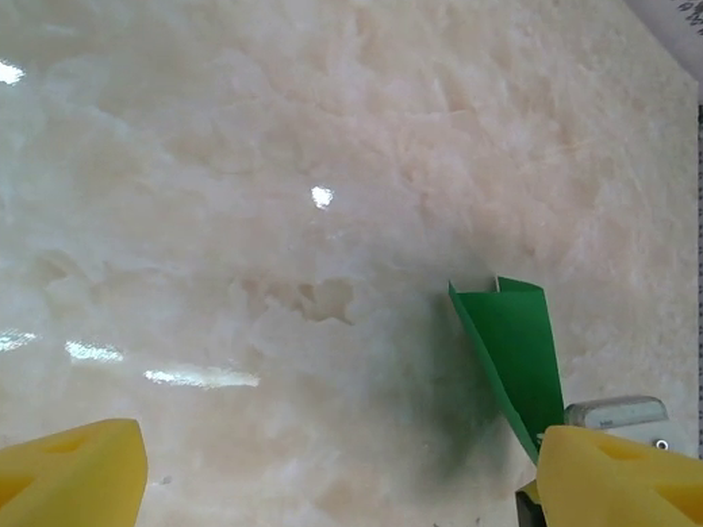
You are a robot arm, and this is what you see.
The range from the camera to the spot at (181,472) is 10.0 in.
In camera coordinates, the paper near (510,358) has a depth of 13.2 in.
In camera coordinates, the spot at (161,161) has a depth of 10.1 in.
